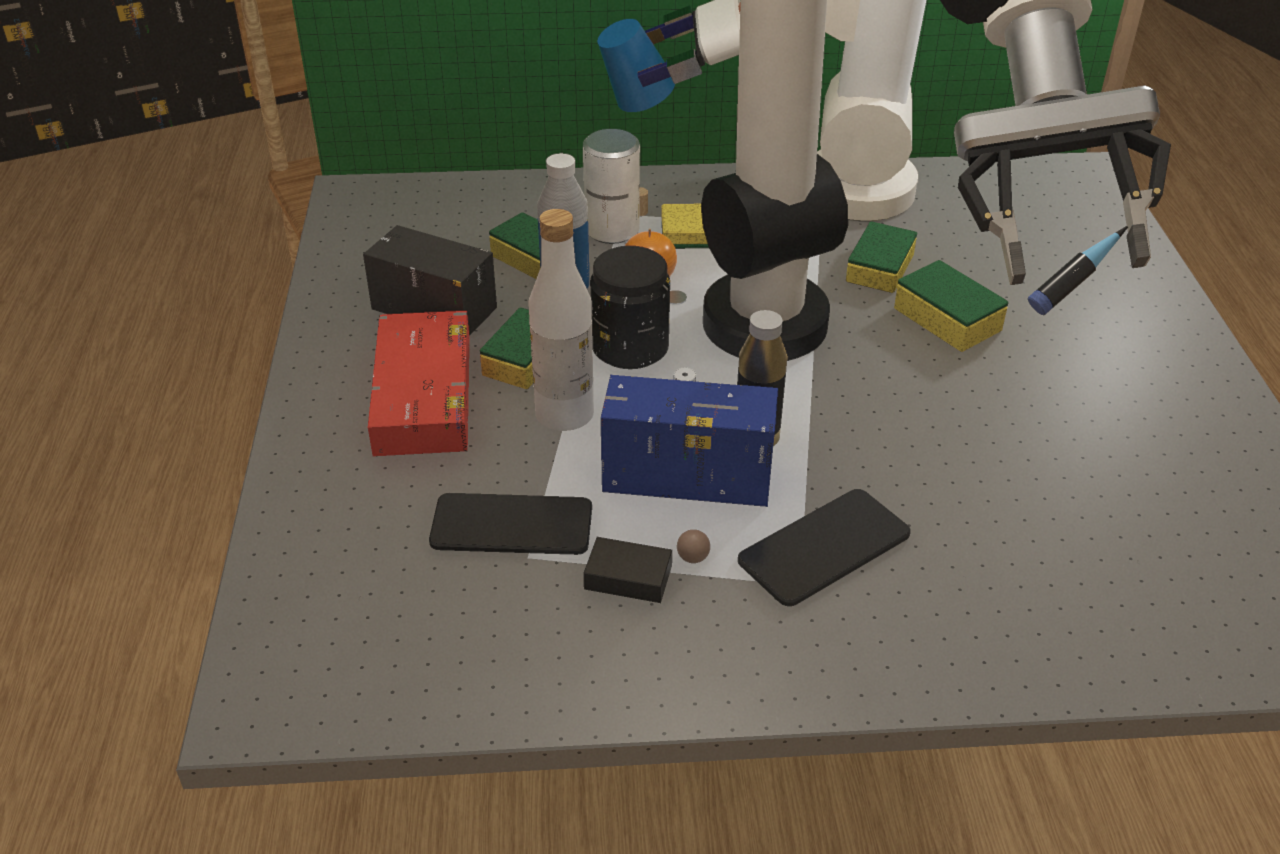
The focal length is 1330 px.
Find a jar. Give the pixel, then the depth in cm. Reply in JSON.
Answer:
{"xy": [630, 307], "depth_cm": 135.2}

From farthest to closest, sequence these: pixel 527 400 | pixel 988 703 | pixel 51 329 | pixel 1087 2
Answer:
pixel 51 329 → pixel 527 400 → pixel 988 703 → pixel 1087 2

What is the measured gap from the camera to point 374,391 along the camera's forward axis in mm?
1321

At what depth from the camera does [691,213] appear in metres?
1.602

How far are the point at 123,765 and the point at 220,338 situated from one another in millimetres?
1091

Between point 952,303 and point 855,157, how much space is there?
0.844 feet

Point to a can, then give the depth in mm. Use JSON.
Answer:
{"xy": [612, 184], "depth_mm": 1538}

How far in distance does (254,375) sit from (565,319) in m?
1.681

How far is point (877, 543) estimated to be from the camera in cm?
120.7

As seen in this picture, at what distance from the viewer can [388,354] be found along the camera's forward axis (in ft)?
4.483

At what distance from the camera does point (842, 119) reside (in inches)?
61.50

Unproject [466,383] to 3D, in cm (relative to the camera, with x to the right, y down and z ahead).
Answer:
(-17.7, -4.4, 135.2)

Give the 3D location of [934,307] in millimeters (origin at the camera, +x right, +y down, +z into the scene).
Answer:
(320, -130, 1442)

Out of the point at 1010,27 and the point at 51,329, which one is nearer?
the point at 1010,27

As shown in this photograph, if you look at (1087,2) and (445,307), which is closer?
(1087,2)

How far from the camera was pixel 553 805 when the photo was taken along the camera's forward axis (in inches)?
78.11

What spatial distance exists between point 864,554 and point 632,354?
1.131 feet

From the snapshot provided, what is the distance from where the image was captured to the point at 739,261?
4.442 ft

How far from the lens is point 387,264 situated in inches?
56.53
